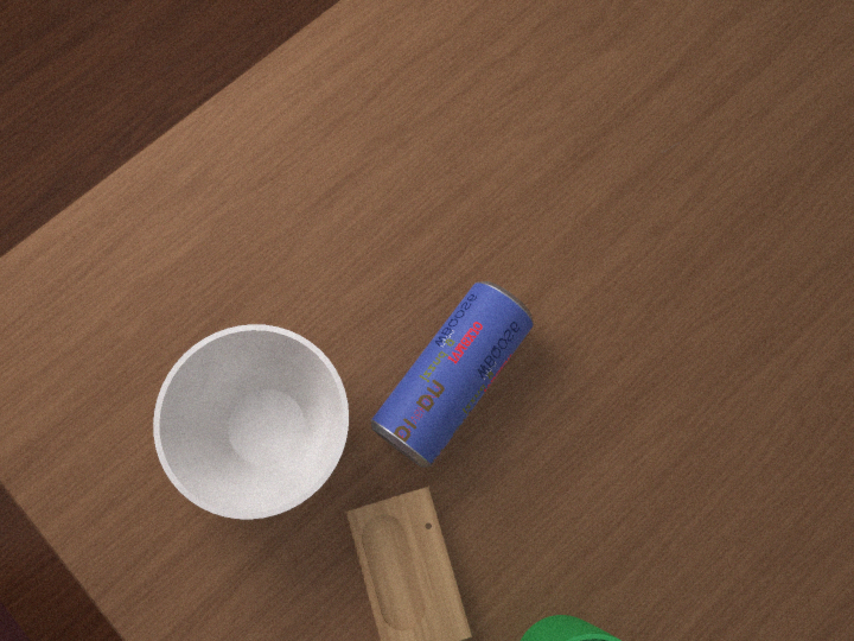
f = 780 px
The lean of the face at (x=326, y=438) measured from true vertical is 28 degrees.
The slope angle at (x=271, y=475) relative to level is 60 degrees.
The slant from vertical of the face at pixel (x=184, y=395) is 27 degrees.
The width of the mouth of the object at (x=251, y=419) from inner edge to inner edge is 0.12 metres.
